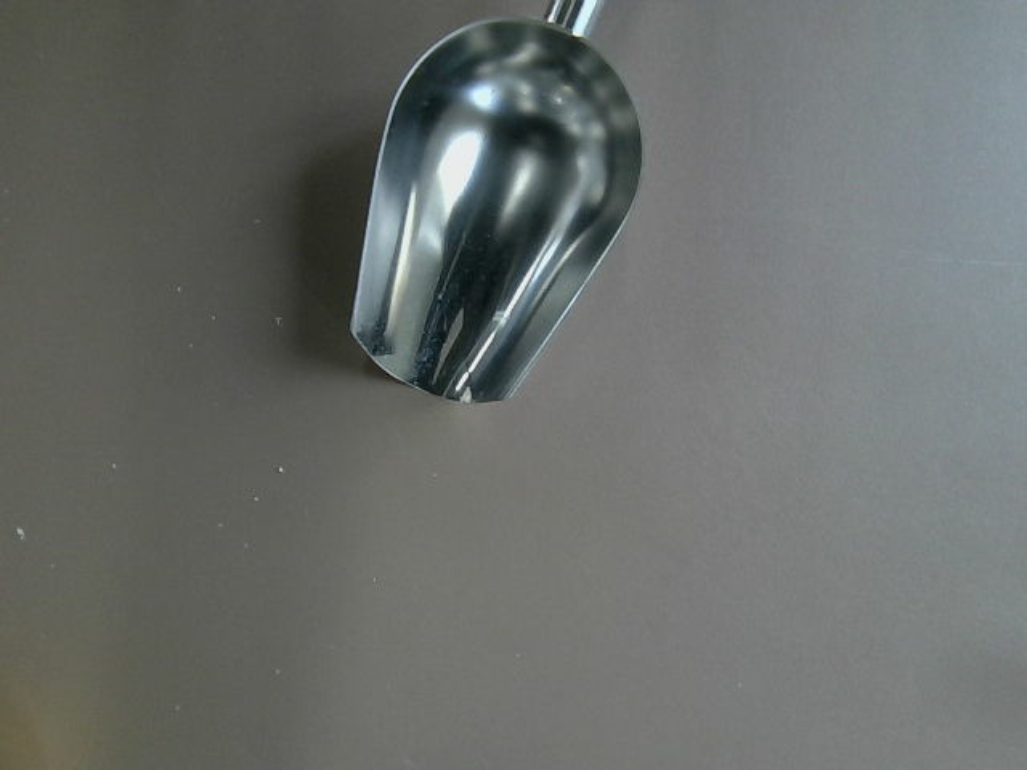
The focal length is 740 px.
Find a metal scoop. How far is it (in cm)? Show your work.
Position in the image: (511, 156)
Edge pixels: (377, 173), (624, 217)
Apparent size = sqrt((624 - 377)**2 + (217 - 173)**2) = 251 px
Real size ~ 9.6 cm
Depth = focal length * real size / apparent size = 740 * 9.6 / 251 = 28.3 cm
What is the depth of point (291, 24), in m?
0.316
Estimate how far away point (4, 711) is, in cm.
31.7
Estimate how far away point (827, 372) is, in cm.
32.7
